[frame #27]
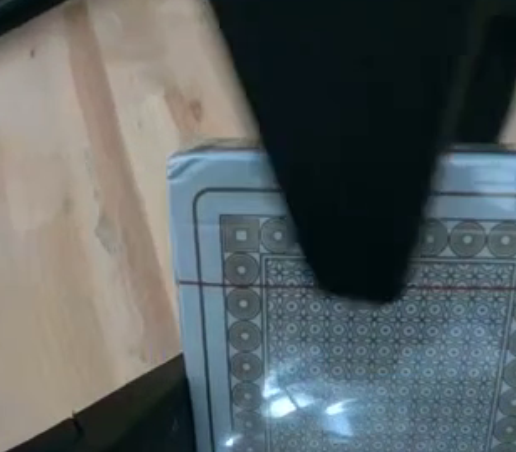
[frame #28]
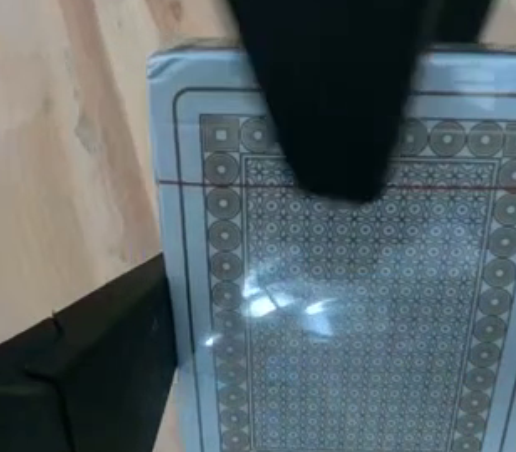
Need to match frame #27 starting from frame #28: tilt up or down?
up

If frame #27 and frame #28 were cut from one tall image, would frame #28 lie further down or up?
down

